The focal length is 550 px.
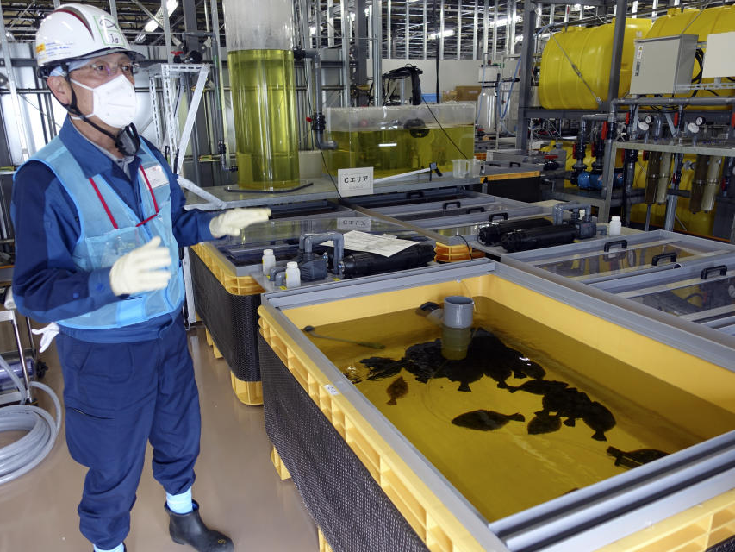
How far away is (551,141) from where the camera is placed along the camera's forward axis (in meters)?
7.13

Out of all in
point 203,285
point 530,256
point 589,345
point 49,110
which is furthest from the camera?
point 49,110

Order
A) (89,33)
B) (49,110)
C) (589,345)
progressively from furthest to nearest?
(49,110), (589,345), (89,33)

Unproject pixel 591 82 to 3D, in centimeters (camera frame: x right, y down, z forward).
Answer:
(227, -196, 559)

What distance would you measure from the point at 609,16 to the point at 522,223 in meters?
4.83

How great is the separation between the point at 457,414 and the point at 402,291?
538 millimetres

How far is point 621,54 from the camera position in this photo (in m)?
5.14

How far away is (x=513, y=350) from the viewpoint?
1.83 metres

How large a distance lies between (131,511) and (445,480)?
62.0 inches

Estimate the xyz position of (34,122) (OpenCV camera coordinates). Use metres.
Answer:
(-3.35, -1.54, 5.43)

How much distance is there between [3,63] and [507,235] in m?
5.25

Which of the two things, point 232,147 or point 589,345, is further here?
point 232,147

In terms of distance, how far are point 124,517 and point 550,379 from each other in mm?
1341

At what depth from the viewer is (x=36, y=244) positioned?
1.26 metres

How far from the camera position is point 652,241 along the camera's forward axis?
2428mm

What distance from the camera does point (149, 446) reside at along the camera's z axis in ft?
8.11

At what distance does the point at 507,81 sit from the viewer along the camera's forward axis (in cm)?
770

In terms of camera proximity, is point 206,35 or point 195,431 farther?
point 206,35

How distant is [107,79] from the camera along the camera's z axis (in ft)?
4.61

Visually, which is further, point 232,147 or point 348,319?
point 232,147

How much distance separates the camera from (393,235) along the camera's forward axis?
2456mm

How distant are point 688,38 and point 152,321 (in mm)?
4462

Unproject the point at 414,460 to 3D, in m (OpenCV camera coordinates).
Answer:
(0.08, 0.33, 0.97)
